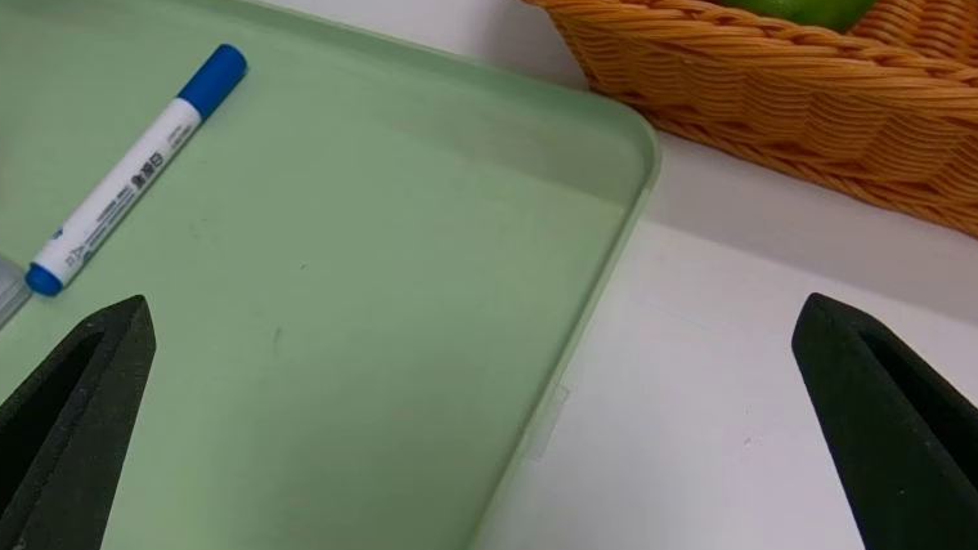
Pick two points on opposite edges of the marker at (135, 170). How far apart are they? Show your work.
Physical size ~ 14.4 cm
Edges: (34, 290), (238, 50)
Size in the image = sqrt((238 - 34)**2 + (290 - 50)**2) = 315 px
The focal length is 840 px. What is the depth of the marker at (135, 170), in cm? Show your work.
Distance from the camera = focal length * physical size / size in the image = 840 * 14.4 / 315 = 38.4 cm
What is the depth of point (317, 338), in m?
0.33
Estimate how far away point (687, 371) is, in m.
0.30
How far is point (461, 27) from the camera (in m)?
0.40
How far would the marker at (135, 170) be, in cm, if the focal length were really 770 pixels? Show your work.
Distance from the camera = focal length * physical size / size in the image = 770 * 14.4 / 315 = 35.2 cm
